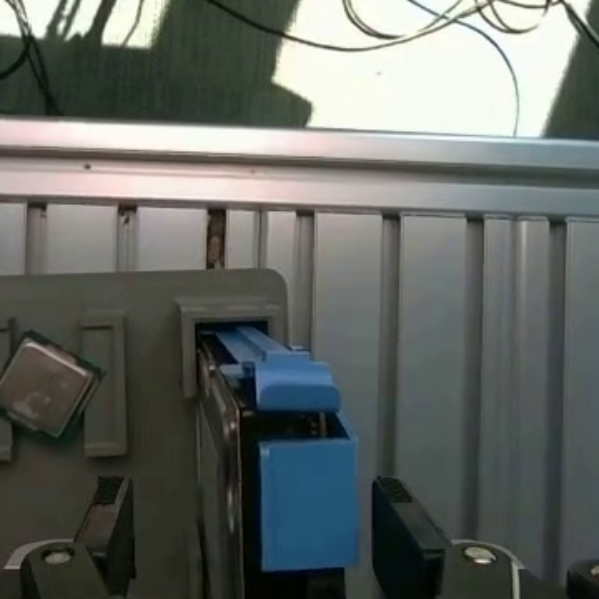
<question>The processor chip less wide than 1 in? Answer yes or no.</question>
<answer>No</answer>
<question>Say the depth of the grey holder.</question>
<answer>About 11.2 in</answer>
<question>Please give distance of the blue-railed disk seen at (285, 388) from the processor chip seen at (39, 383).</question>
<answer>About 6.4 in</answer>
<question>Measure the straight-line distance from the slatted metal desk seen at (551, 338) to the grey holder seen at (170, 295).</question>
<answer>About 7.1 in</answer>
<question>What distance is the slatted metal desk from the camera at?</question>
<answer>About 12.0 in</answer>
